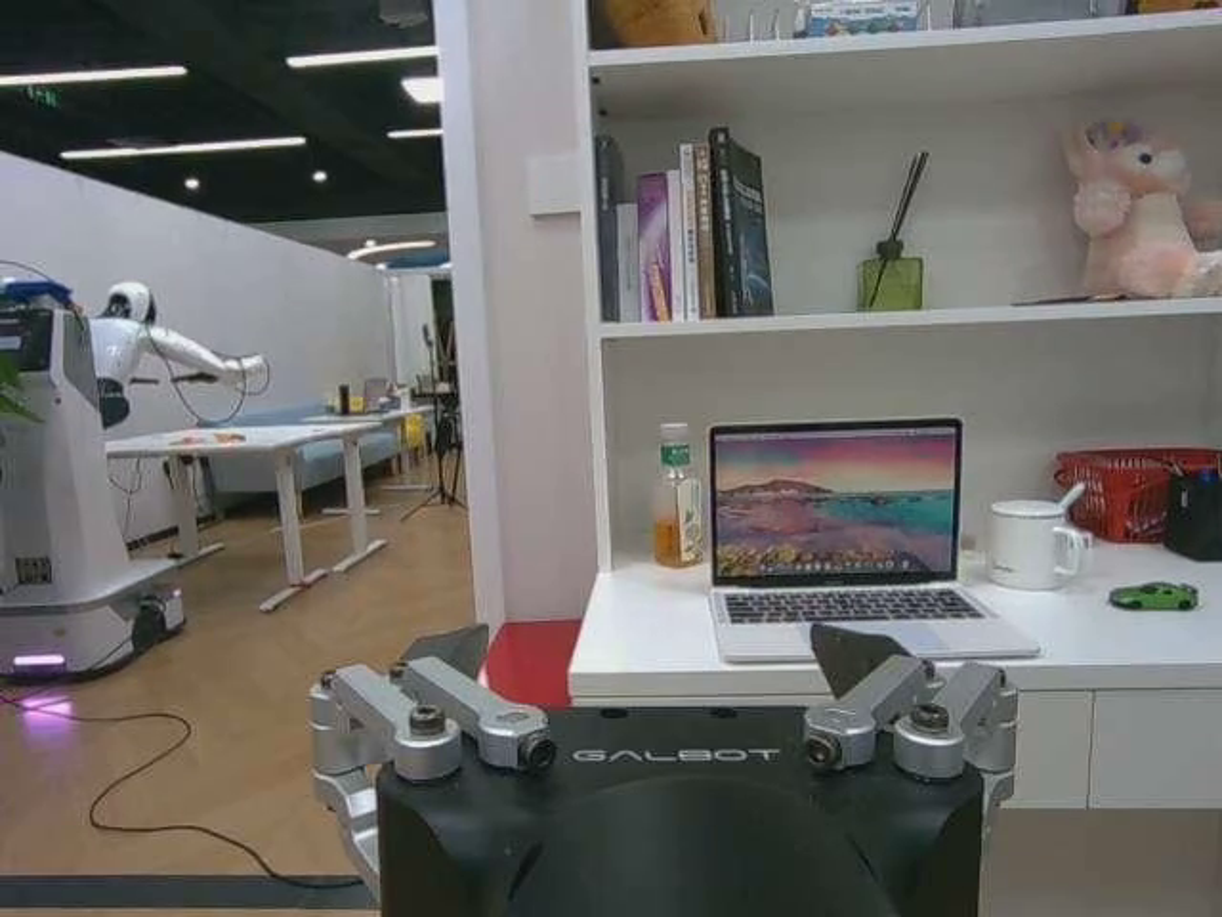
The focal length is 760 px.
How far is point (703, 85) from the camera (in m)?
1.031
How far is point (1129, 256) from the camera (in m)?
1.016
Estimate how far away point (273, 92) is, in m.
6.532
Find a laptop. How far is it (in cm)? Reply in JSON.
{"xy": [833, 514], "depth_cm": 90.5}
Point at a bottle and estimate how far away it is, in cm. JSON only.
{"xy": [676, 495], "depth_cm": 104.1}
